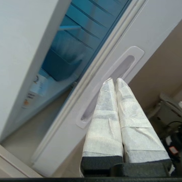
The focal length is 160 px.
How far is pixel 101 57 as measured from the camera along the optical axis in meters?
0.218

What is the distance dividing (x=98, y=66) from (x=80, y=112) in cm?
7.8

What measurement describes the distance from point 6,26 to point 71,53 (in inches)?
12.13

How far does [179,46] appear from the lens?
154.0 cm

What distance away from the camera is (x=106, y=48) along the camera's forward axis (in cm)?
21.3

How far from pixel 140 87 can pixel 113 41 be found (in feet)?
5.546

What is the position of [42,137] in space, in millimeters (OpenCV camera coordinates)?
(-119, 116, 414)

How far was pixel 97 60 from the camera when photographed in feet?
0.738

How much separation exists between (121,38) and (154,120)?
1627 millimetres

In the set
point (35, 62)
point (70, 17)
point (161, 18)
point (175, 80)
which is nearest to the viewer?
point (161, 18)

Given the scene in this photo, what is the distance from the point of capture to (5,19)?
208 millimetres

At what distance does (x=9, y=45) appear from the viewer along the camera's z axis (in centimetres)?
22.2

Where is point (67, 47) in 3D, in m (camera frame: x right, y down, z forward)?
(-0.069, -0.128, 0.500)

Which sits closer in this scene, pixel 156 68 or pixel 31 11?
pixel 31 11

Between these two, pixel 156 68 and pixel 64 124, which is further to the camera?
pixel 156 68

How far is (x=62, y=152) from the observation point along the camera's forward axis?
0.984 ft

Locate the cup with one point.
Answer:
(35, 88)

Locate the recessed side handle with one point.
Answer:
[113, 76]

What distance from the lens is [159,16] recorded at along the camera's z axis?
179mm
